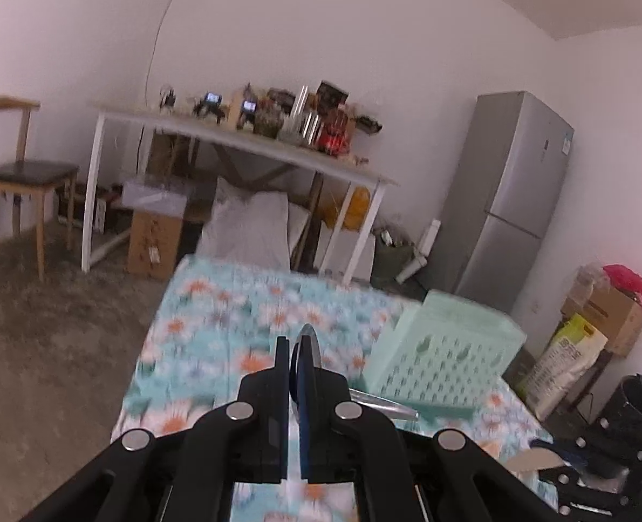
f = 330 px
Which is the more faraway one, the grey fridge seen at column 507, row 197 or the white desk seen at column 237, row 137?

The grey fridge.

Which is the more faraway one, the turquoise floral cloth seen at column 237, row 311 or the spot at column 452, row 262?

The spot at column 452, row 262.

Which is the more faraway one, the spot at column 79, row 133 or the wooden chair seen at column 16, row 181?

The spot at column 79, row 133.

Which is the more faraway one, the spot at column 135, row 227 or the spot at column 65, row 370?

The spot at column 135, row 227.

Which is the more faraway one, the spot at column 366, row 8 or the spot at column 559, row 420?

The spot at column 366, row 8.

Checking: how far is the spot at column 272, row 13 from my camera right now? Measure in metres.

Around 1.95 metres.

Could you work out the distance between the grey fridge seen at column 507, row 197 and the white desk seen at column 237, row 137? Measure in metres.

Around 1.76 metres.

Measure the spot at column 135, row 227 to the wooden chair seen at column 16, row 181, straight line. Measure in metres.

Around 0.58 metres.

